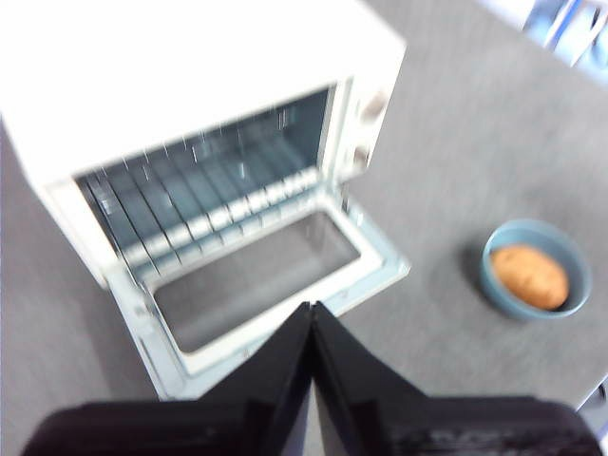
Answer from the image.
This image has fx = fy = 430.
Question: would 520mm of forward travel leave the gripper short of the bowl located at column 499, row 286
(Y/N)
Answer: N

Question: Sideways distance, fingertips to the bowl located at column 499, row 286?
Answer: 214mm right

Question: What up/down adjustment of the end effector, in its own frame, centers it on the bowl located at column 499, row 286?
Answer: 164mm down

